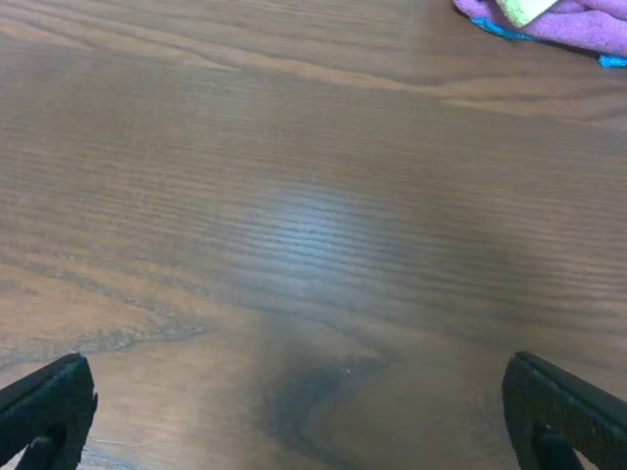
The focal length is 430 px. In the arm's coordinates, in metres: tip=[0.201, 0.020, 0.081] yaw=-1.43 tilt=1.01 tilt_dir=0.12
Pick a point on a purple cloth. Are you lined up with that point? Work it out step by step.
Purple cloth: pixel (589, 30)
Where the gripper would land, going straight down: (284, 442)
Offset right in the image: about 0.211 m
Offset up in the image: about 0.262 m
Image right, in the arm's axes = (cos(yaw), sin(yaw)) = (cos(-1.43), sin(-1.43)) = (0.140, -0.990)
Image up, in the arm's axes = (-sin(yaw), cos(yaw)) = (0.990, 0.140)
Move = offset right * image right + offset up * image up = 0.211 * (0.140, -0.990) + 0.262 * (0.990, 0.140) = (0.289, -0.172) m
Target = tip + move = (0.201, 0.020) + (0.289, -0.172) = (0.490, -0.152) m
Length of the move = sqrt(0.289^2 + (-0.172)^2) = 0.336 m
Lined up (within 0.02 m)? 0.336 >= 0.02, so no
